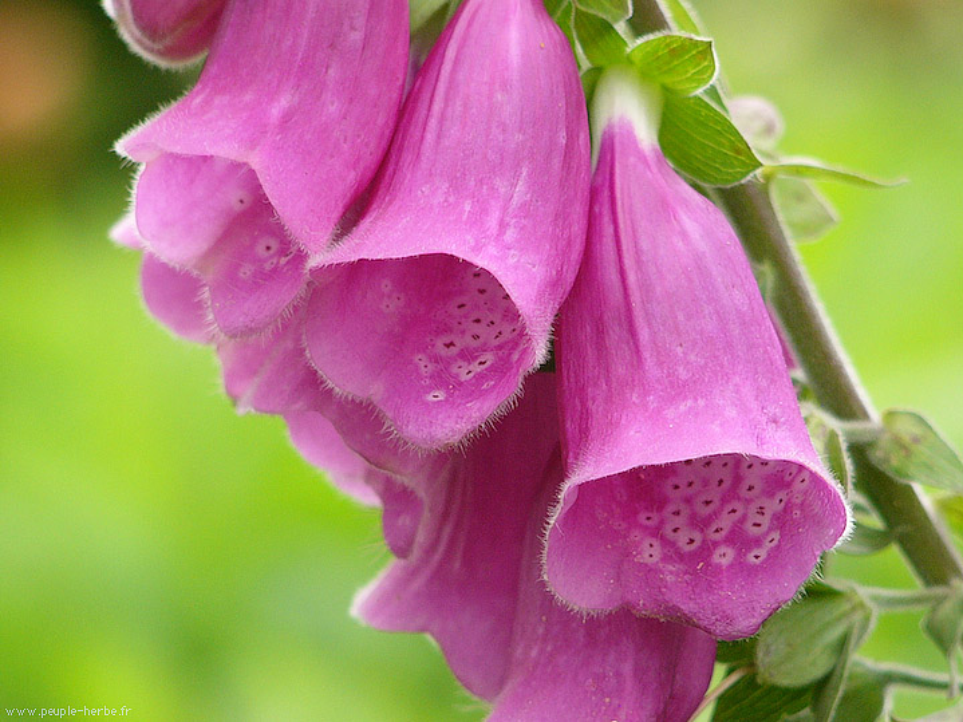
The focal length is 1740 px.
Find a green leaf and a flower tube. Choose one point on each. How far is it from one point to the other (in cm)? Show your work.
Green leaf: pixel (825, 173), depth ≈ 15.4 cm
Flower tube: pixel (678, 406), depth ≈ 13.4 cm
Offset across the image ≈ 2.5 cm
Depth offset = 15.4 − 13.4 = 2.0 cm
Distance = √(offset across the image² + depth offset²) = √(2.5² + 2.0²) = 3.2 cm
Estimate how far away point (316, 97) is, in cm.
14.0
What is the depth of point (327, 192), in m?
0.14
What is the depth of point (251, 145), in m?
0.14
